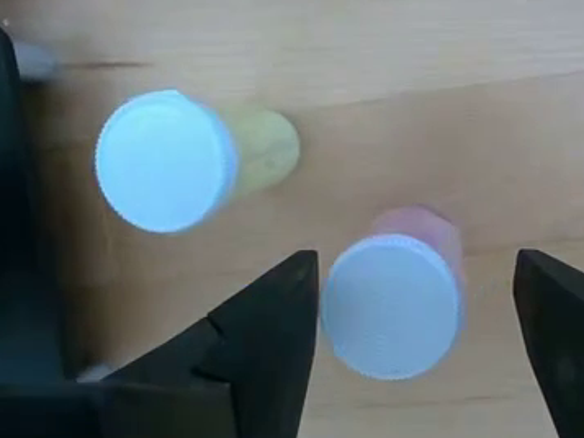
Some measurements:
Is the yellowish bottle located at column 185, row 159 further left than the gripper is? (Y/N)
Y

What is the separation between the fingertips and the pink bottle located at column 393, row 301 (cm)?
1.2 cm

